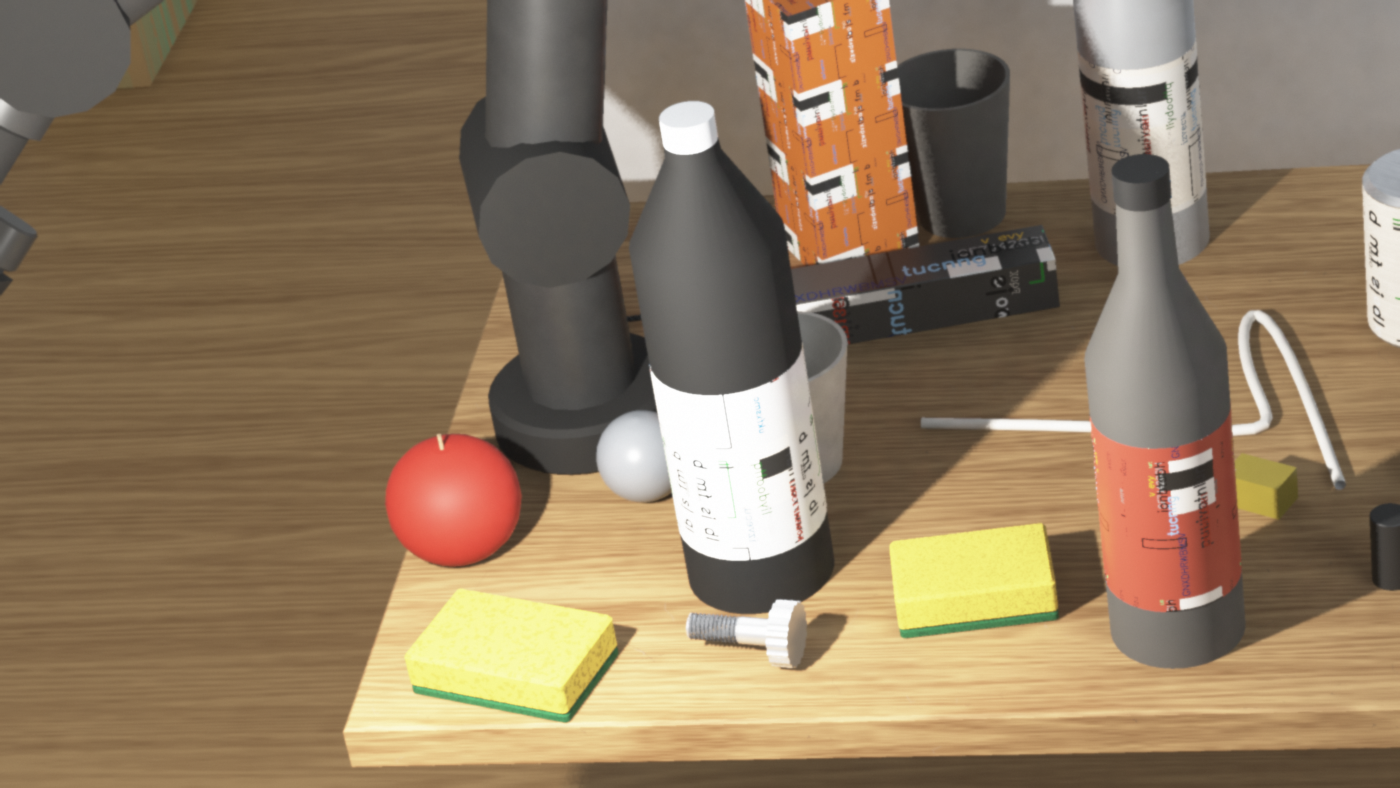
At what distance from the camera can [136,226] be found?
3740 millimetres

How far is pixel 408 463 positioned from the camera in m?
2.051

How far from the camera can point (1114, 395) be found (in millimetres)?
1810

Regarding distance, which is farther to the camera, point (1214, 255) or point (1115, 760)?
point (1115, 760)

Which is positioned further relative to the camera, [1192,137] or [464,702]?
[1192,137]

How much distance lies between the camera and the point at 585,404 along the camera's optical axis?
213.9 centimetres

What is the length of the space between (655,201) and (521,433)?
30.0cm

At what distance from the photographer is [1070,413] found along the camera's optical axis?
6.961ft

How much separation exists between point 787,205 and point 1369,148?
473 millimetres

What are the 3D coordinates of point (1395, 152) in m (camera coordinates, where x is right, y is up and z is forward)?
(0.431, 0.150, 2.113)

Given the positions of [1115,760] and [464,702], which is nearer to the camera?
[464,702]

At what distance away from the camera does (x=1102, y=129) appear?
7.224 ft

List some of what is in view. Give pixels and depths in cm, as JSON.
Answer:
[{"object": "ball", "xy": [634, 457], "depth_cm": 207.0}, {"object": "box", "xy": [932, 285], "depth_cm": 220.4}]

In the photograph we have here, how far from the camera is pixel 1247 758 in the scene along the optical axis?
9.008 ft

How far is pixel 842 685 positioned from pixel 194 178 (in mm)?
2033

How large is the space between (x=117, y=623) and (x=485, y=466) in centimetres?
116.5

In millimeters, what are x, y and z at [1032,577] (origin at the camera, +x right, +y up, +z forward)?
(189, -104, 1941)

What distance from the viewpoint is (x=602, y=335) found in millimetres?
2119
